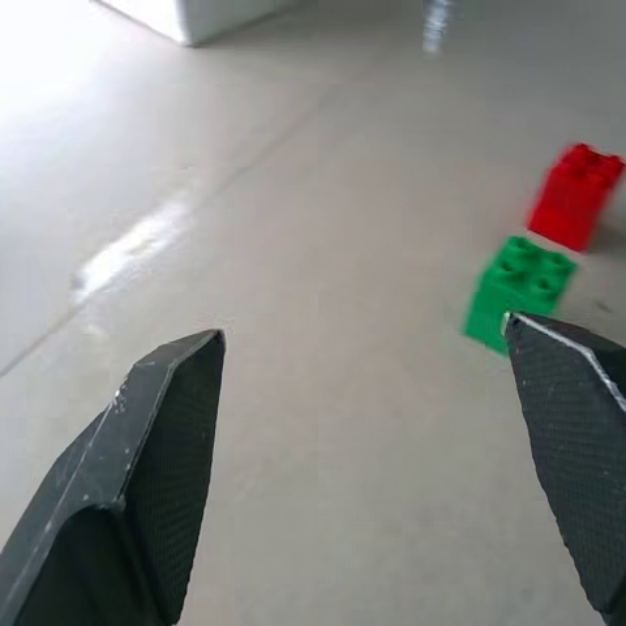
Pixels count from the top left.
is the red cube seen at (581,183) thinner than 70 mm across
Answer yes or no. yes
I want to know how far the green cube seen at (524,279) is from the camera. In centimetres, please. roughly 20.0 cm
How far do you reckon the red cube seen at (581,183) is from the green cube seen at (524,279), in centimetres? roughly 7.0 cm
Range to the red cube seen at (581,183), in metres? roughly 0.234 m
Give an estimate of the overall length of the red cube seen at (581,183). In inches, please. roughly 1.7 in
